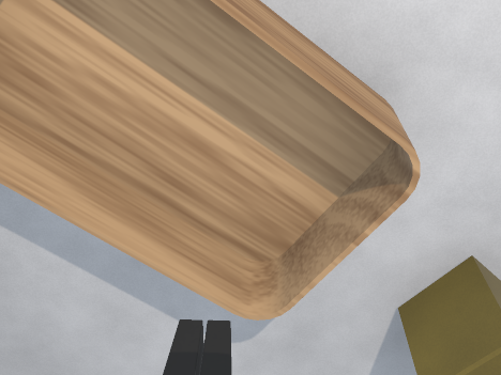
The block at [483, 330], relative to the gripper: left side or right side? Right.
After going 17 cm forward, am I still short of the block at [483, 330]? No.
